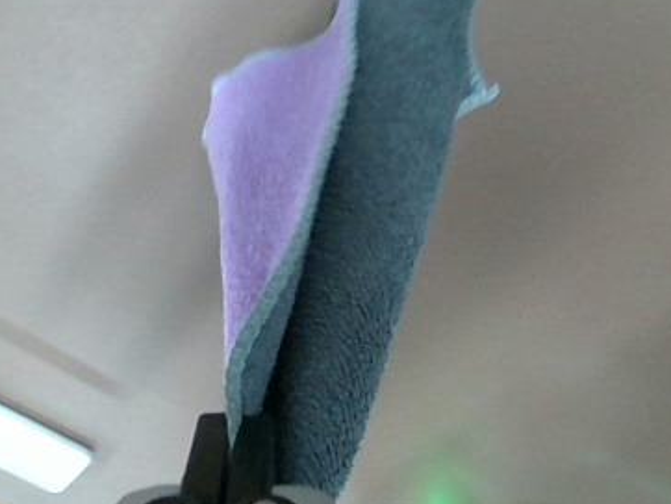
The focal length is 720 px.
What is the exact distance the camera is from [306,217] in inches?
6.04

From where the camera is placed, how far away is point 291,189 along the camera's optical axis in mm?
156

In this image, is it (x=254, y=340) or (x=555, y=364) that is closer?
(x=254, y=340)

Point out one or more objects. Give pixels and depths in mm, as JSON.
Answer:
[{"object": "towel", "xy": [338, 241], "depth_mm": 161}]

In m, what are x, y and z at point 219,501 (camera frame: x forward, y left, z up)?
(0.129, 0.021, -0.044)

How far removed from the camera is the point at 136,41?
1.622 ft

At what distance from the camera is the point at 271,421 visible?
157 millimetres

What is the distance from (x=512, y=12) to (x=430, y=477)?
1.717 feet

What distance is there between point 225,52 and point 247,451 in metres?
0.400

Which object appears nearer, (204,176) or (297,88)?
(297,88)

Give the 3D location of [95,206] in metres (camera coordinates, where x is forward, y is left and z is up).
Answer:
(0.595, 0.204, 0.039)

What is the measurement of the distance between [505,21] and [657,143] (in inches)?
5.84

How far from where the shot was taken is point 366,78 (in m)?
0.165

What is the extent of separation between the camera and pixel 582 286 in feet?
2.004

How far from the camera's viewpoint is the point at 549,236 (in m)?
0.581

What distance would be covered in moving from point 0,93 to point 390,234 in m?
0.473

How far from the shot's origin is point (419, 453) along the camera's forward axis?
0.780 meters

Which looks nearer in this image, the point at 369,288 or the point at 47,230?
the point at 369,288
